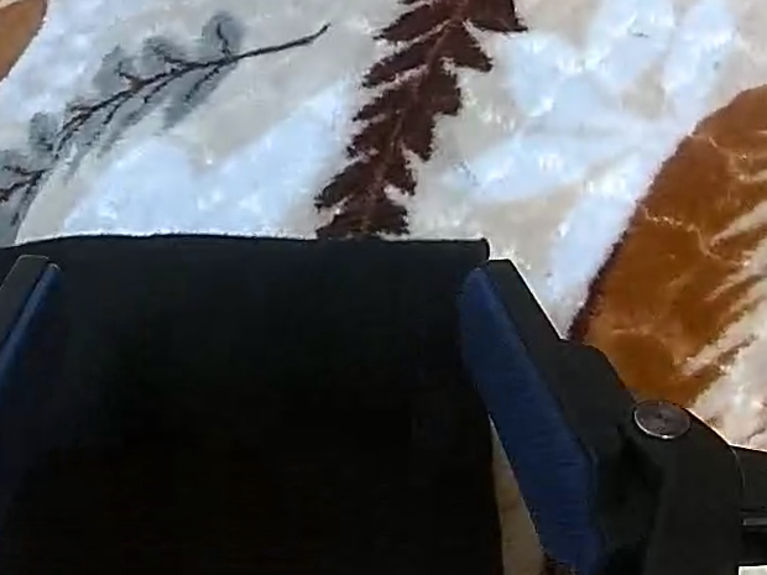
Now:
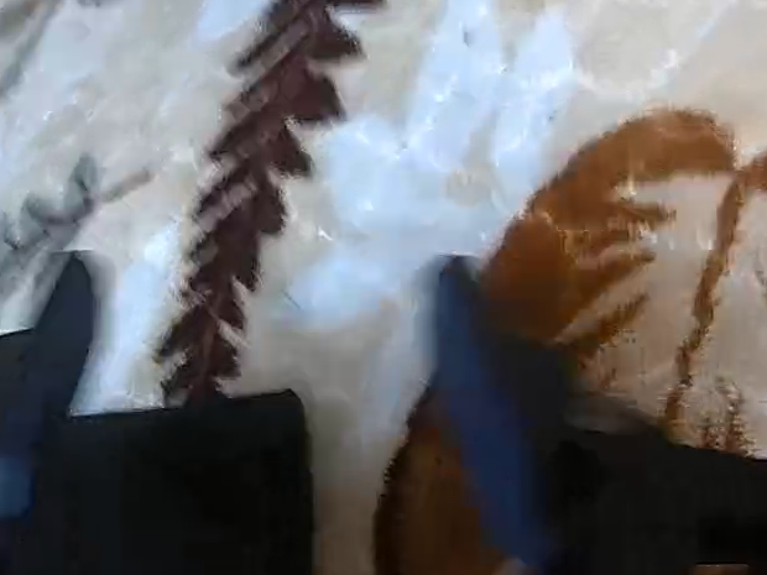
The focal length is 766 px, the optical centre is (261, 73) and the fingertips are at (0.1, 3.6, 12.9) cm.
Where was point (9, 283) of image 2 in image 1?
[126, 113]
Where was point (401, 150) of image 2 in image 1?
[580, 65]
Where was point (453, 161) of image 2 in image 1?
[628, 83]
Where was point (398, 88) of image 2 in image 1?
[578, 17]
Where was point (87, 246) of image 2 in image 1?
[228, 93]
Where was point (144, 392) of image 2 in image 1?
[299, 234]
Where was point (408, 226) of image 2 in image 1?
[585, 127]
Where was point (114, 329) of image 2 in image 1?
[267, 171]
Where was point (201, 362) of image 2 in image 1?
[363, 215]
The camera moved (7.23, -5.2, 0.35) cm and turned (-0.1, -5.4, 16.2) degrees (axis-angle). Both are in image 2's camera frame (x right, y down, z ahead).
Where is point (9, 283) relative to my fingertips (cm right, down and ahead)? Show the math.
Same point in image 1: (126, 113)
Lens distortion: too large to triangulate
Estimated depth ≈ 25.5 cm
Right of the camera ≈ -9.0 cm
Down from the camera ≈ 7.5 cm
From the fingertips = (right, down, depth) - fingertips = (-9.0, 7.5, 25.5) - (0.1, 3.6, 12.9) = (-9.1, 3.9, 12.6) cm
Would the fingertips close on that exact spot? no
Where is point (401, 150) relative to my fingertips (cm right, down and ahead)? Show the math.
Same point in image 1: (580, 65)
Lens distortion: too large to triangulate
Estimated depth ≈ 20.0 cm
Right of the camera = (x - centre x) * depth / focal length = (401 - 261) * 20.0 / 766 = 3.7 cm
Down from the camera = (y - centre y) * depth / focal length = (150 - 73) * 20.0 / 766 = 2.0 cm
From the fingertips = (right, down, depth) - fingertips = (3.7, 2.0, 20.0) - (0.1, 3.6, 12.9) = (3.6, -1.6, 7.1) cm
Would the fingertips close on that exact spot? no
